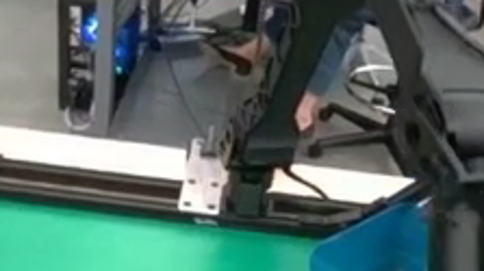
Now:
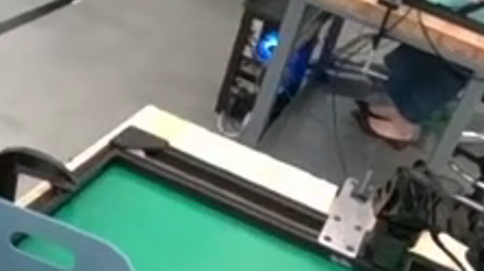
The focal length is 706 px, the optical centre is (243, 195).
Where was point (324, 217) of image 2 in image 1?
[179, 184]
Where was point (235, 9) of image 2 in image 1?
[50, 1]
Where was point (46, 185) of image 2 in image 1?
out of view
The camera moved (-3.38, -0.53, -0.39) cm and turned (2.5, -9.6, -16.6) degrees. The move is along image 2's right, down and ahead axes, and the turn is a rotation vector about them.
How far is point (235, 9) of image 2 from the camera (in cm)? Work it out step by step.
In image 1: (50, 1)
Lens distortion: small
Without the rotation = (50, 1) rotated by (-2.5, 9.6, 16.6) degrees = (229, 9)
Parallax in x = 229 − 235 = -6 px, too small to triangulate
Depth by eye ≈ 405.2 cm
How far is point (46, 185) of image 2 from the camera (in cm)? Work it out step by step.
In image 1: out of view, so can't triangulate
Depth by eye ≈ 79.5 cm
